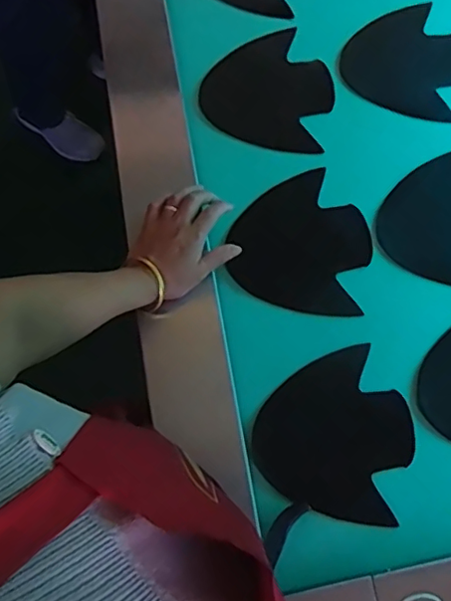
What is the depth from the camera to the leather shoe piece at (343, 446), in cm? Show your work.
Edges: (362, 344), (362, 524)
Physical size parallel to the image plane ≈ 21.0 cm
Size in pixels = 524 - 344 = 180 px
Focal length ≈ 570 px
Depth = focal length · physical size / size in pixels = 570 · 21.0 / 180 = 66.5 cm
